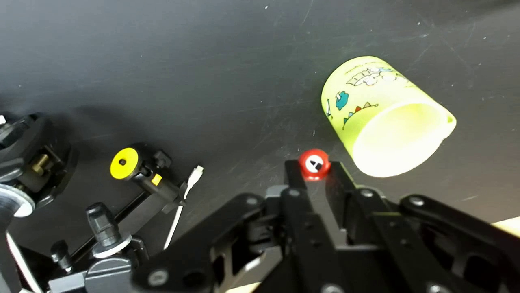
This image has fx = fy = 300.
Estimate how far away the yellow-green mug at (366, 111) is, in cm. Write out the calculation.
Physical size ≈ 12.6 cm
Edge pixels: (327, 80), (427, 158)
Size in pixels = √((427 − 327)² + (158 − 80)²) = 127 px
Distance from the camera = focal length × physical size ÷ size in pixels = 300 × 12.6 ÷ 127 = 29.8 cm
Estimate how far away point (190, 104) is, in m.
0.318
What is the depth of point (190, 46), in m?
0.281
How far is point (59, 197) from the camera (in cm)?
36.6
